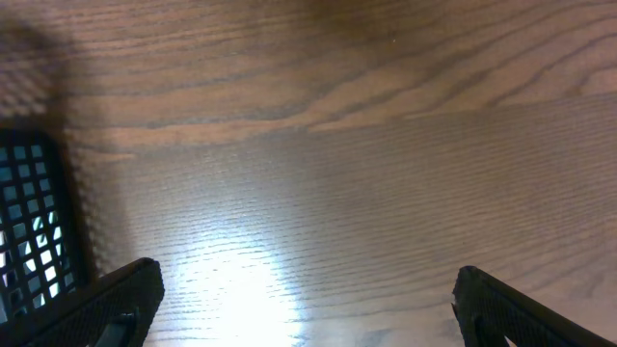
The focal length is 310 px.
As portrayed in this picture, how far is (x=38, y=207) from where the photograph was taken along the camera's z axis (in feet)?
0.71

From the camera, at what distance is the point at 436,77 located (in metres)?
0.24

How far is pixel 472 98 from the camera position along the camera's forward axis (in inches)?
9.71

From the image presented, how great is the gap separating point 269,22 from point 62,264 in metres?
0.24

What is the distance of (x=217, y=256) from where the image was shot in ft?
0.85

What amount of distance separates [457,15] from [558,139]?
131 millimetres

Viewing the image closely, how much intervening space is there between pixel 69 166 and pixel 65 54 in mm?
85

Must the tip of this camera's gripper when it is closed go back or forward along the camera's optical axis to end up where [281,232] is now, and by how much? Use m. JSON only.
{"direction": "forward", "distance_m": 0.163}

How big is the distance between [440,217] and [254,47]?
0.662ft

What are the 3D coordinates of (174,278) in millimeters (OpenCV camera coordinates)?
(-109, 89, 261)

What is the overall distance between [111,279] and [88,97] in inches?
8.45

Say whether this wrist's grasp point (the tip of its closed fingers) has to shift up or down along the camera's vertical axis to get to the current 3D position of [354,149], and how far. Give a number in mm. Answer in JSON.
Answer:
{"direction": "up", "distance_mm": 53}

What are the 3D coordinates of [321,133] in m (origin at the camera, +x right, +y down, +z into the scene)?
(0.012, -0.031, 0.247)

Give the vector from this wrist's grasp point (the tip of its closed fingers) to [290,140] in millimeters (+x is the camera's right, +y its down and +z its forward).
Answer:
(-12, -60, 153)

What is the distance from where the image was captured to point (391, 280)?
0.27 meters

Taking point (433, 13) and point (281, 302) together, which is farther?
point (281, 302)

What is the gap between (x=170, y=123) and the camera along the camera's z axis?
9.56 inches

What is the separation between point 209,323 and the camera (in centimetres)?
26.7

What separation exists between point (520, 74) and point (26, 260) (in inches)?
14.98

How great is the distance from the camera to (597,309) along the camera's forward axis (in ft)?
0.90

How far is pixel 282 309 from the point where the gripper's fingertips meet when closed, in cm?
19.2

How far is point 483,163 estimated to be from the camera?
0.834ft

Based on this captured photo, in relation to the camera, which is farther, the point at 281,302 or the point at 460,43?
the point at 281,302

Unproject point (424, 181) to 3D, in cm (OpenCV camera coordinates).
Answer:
(9.7, 0.8, 25.5)
